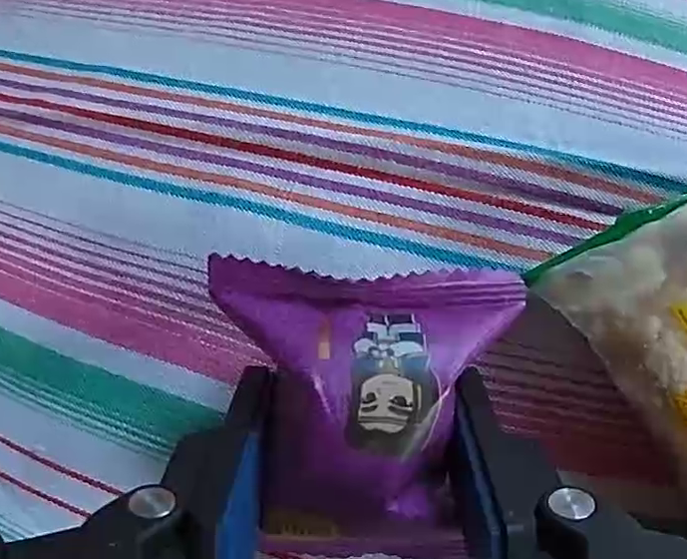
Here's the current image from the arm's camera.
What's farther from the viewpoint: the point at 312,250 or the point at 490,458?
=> That's the point at 312,250.
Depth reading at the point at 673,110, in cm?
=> Looks like 14.0 centimeters.
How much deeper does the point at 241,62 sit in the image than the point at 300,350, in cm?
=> Approximately 5.6 centimeters.
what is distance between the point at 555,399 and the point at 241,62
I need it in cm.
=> Looks like 11.5 centimeters.
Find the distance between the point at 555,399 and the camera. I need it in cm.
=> 12.1 centimeters.
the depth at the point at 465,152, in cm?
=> About 14.1 centimeters.
